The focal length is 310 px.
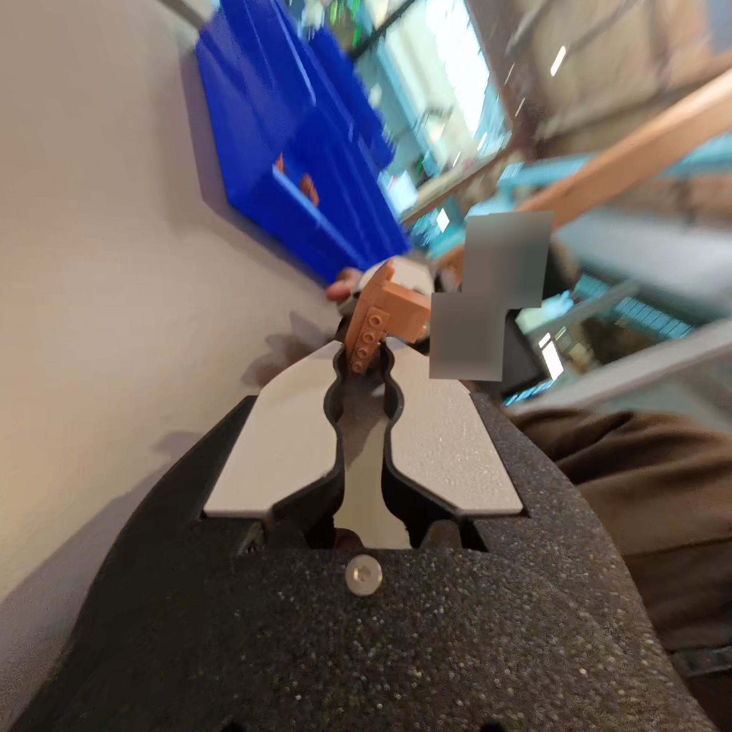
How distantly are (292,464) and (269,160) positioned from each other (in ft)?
0.765

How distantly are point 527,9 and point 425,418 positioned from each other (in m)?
6.317

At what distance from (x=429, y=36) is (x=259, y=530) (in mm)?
6802

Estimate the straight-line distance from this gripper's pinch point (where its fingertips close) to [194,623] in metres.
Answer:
0.113

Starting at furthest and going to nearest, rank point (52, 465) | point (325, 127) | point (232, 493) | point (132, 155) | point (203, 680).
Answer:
point (325, 127), point (132, 155), point (52, 465), point (232, 493), point (203, 680)

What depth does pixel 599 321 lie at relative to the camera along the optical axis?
392.8cm

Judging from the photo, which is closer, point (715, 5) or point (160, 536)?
point (160, 536)

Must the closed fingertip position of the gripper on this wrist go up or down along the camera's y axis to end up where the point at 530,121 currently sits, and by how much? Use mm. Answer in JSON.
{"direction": "up", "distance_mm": 3784}

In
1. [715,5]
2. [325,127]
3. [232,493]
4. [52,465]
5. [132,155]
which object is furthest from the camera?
[715,5]

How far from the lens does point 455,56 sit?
4.687 m

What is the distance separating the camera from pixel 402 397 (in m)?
0.094

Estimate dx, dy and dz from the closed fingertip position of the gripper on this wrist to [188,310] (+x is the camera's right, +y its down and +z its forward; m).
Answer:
(-0.095, -0.021, 0.023)

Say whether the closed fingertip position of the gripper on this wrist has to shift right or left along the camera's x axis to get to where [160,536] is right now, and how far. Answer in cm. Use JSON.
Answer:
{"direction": "left", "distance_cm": 3.9}

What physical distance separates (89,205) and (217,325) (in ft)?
0.248

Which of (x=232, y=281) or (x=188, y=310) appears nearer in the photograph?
(x=188, y=310)

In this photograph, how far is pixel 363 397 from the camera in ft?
1.027

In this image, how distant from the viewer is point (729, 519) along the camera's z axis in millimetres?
234

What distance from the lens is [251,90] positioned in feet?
0.837

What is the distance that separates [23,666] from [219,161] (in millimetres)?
328

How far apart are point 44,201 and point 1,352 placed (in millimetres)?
73

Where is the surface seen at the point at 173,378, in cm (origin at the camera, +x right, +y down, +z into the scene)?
(-8.8, 0.6, 14.1)

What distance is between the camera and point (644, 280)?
106.39 inches

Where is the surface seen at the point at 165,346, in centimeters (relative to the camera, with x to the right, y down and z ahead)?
(-9.5, -0.9, 14.5)

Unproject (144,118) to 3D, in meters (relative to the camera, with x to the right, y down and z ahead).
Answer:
(-0.151, -0.169, 0.209)

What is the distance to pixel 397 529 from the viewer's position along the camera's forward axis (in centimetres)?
25.5

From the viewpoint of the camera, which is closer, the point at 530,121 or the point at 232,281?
the point at 232,281

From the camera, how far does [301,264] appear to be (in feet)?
1.084
